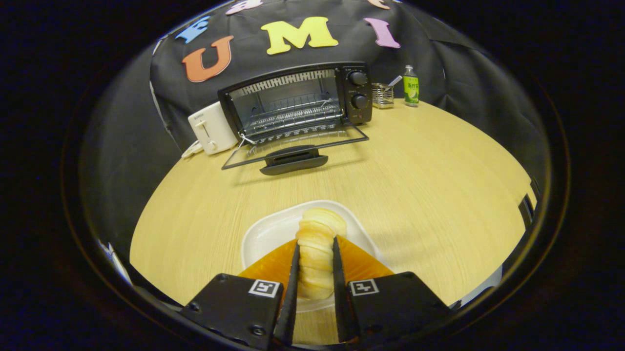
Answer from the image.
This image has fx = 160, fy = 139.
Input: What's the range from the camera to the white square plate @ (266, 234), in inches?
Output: 6.7 inches.
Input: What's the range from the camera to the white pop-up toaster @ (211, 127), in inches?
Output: 13.1 inches.
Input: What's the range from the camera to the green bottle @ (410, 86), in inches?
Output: 15.9 inches.
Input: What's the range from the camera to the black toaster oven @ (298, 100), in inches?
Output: 18.8 inches.
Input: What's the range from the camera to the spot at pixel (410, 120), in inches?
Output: 14.5 inches.
